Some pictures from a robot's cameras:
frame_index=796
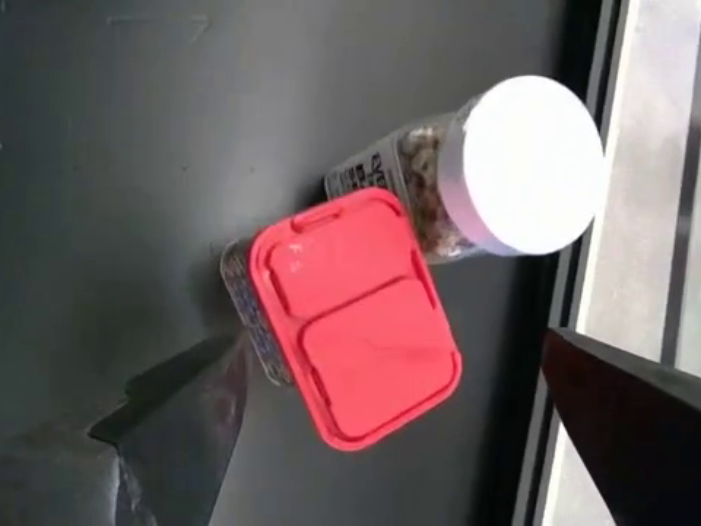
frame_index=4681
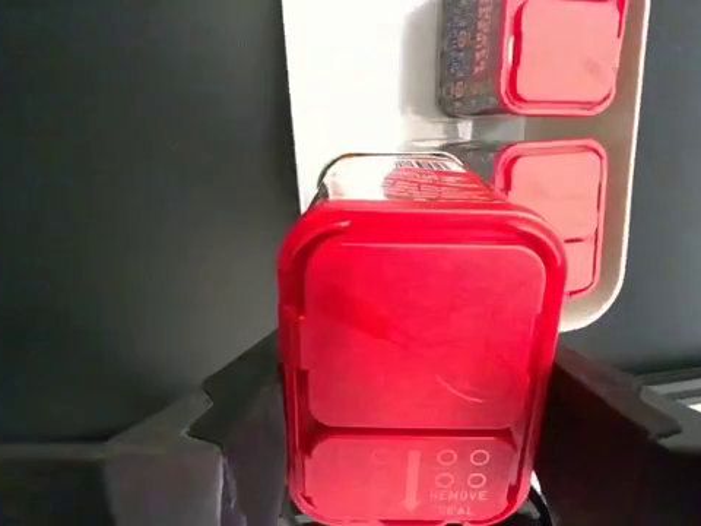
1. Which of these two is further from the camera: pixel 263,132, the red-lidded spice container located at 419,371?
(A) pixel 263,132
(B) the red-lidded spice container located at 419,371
A
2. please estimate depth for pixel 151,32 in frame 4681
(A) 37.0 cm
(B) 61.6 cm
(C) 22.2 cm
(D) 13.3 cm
C
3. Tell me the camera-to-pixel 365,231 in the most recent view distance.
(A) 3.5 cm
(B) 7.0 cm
B
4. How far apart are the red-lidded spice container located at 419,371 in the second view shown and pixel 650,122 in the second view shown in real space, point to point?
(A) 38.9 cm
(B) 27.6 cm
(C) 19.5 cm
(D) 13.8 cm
B
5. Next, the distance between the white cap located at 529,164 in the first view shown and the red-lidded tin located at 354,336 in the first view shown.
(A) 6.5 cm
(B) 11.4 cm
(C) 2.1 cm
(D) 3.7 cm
A
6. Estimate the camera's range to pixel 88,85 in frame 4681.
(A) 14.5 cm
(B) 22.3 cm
B
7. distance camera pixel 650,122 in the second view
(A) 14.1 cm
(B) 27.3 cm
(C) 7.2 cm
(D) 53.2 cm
B
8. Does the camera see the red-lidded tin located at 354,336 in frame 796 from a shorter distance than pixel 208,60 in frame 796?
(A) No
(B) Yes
B
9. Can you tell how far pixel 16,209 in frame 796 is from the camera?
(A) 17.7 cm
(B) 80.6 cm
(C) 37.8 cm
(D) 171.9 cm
A
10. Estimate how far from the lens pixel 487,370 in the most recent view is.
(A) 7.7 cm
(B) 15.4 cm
A
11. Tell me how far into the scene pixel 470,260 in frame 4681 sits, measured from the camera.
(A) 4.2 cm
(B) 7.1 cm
B
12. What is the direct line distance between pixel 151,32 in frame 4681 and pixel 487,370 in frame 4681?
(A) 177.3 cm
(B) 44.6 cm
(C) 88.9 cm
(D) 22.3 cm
D
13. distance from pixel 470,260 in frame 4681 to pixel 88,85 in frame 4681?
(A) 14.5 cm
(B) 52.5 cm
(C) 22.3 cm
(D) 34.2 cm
C
